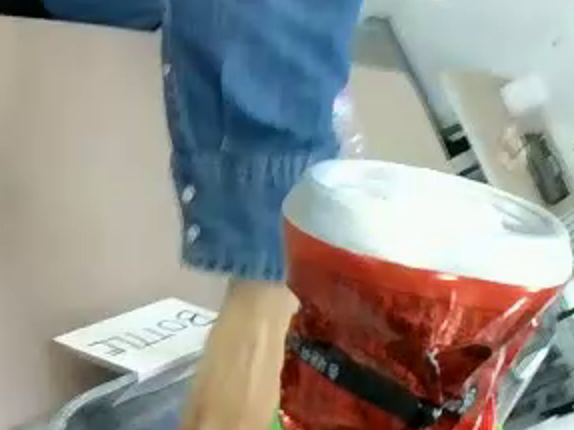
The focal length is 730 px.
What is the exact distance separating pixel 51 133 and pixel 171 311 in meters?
0.19

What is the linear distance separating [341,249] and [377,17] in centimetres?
397.5

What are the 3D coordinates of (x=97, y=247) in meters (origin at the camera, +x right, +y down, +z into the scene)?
(-0.161, 0.025, 0.601)

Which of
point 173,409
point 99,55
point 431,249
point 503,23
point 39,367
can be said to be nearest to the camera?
point 431,249

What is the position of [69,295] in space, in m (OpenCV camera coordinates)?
(-0.173, 0.061, 0.554)

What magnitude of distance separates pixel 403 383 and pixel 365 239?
0.078 ft

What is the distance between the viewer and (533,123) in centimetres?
288.0

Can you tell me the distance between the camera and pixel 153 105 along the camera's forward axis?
0.73m

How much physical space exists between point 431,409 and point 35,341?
0.46 meters

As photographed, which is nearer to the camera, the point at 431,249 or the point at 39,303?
the point at 431,249

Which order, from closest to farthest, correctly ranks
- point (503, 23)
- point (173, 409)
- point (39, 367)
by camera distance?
point (39, 367) → point (173, 409) → point (503, 23)

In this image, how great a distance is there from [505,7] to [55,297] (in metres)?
3.50

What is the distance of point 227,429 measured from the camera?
0.46m

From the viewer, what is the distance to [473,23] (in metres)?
3.69

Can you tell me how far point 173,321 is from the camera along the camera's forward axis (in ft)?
1.84

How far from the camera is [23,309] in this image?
0.52 metres

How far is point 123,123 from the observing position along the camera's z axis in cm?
69.0

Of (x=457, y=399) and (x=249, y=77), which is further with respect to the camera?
(x=249, y=77)

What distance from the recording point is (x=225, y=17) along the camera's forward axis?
0.41 meters

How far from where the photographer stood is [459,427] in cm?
11.2

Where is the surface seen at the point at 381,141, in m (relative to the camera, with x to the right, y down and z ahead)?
(0.148, -0.119, 1.143)

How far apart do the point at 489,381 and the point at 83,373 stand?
0.47 m
